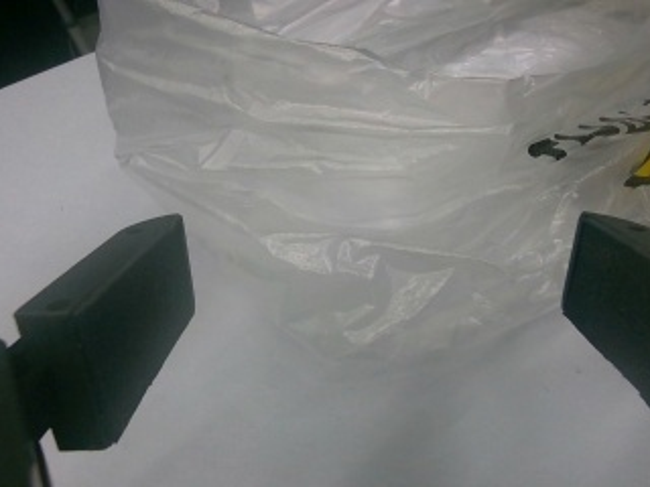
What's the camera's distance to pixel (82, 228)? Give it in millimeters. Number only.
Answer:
235
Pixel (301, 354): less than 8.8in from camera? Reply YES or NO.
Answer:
YES
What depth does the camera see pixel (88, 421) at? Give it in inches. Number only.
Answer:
2.8
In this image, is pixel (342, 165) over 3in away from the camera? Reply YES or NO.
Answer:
YES
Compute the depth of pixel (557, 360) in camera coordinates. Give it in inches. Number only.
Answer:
5.7
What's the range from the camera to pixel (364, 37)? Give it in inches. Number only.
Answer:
10.9
